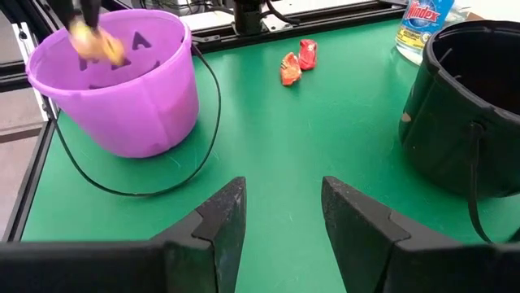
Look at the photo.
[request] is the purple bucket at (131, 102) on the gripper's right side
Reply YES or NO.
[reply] NO
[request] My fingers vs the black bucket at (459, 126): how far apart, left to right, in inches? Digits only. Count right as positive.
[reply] 6.7
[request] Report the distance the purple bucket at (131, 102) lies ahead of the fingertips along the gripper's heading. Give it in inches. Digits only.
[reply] 6.4
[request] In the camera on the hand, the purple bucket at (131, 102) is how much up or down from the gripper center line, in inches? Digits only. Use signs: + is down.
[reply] -0.1
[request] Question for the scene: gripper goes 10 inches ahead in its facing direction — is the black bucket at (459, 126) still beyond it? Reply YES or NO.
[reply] NO
